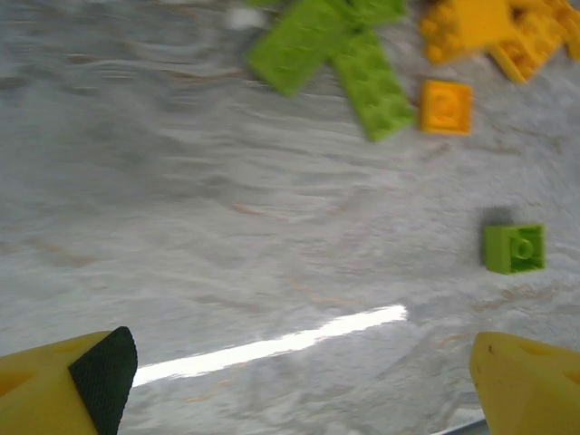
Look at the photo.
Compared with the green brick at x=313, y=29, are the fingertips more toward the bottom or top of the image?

Bottom

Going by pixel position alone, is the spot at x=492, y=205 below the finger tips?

No

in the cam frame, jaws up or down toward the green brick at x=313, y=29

Up

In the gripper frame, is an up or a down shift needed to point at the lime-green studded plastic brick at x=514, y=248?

Down

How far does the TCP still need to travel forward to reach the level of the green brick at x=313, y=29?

About 6.3 inches

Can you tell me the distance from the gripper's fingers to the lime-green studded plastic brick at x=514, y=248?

About 8.0 inches

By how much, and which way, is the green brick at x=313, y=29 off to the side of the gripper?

Right 0.3 inches

